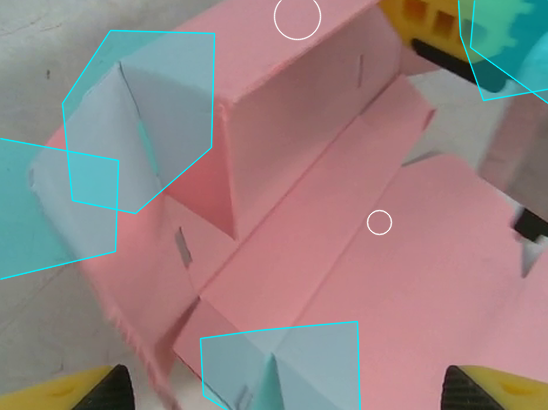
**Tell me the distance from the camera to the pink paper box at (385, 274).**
0.239 m

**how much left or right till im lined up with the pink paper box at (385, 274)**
0.053 m to the right

